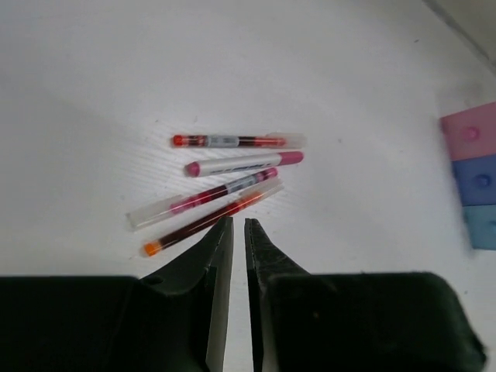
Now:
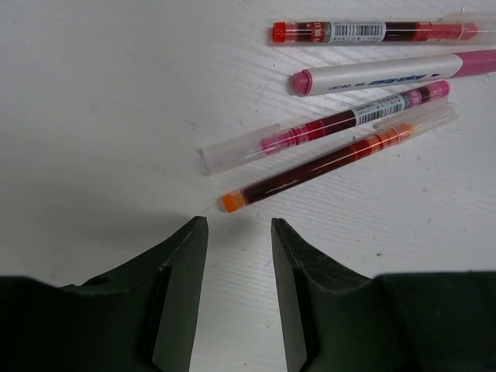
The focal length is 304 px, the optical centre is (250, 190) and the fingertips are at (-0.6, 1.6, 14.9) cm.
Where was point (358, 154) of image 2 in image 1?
[231, 211]
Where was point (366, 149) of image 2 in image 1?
[236, 208]
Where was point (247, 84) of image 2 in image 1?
[159, 170]
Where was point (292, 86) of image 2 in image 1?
[188, 171]
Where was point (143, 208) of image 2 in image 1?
[82, 259]
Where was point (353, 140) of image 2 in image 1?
[227, 203]
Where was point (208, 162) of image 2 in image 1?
[134, 221]
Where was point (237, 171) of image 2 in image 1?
[154, 227]
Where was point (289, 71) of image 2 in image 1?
[185, 162]
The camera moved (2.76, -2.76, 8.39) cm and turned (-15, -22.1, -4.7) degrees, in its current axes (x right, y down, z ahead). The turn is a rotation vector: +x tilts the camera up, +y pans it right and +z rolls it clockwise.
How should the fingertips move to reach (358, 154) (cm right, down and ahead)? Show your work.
Same point in image 1: (231, 211)
Lens distortion: small
Corrected for the turn = (231, 211) rotated by (15, 22.1, 4.7) degrees = (355, 132)
Disparity in y = 132 - 154 = -22 px
Pixels from centre = 132 - 190 = -58 px
Depth = (focal length * move down - pixels from centre * move ahead) / disparity = (304 * (-2.76) - (-58) * 8.39) / (-22) = (-839.04 - (-486.62)) / (-22) = -352.42 / (-22) = 16.0 cm
Right of the camera = (x - centre x) * depth / focal length = (358 - 250) * 16.0 / 304 = 5.7 cm
Down from the camera = (y - centre y) * depth / focal length = (154 - 190) * 16.0 / 304 = -1.9 cm
Offset = (right, down, depth) - fingertips = (5.7, -1.9, 16.0) - (-0.6, 1.6, 14.9) = (6.3, -3.5, 1.1) cm
Between the fingers? no
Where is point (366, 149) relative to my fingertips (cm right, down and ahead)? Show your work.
Same point in image 1: (236, 208)
Lens distortion: small
Corrected for the turn = (236, 208) rotated by (15, 22.1, 4.7) degrees = (361, 129)
Disparity in y = 129 - 149 = -20 px
Pixels from centre = 129 - 190 = -61 px
Depth = (focal length * move down - pixels from centre * move ahead) / disparity = (304 * (-2.76) - (-61) * 8.39) / (-20) = (-839.04 - (-511.79)) / (-20) = -327.25 / (-20) = 16.4 cm
Right of the camera = (x - centre x) * depth / focal length = (366 - 250) * 16.4 / 304 = 6.3 cm
Down from the camera = (y - centre y) * depth / focal length = (149 - 190) * 16.4 / 304 = -2.2 cm
Offset = (right, down, depth) - fingertips = (6.3, -2.2, 16.4) - (-0.6, 1.6, 14.9) = (6.9, -3.8, 1.5) cm
Between the fingers? no
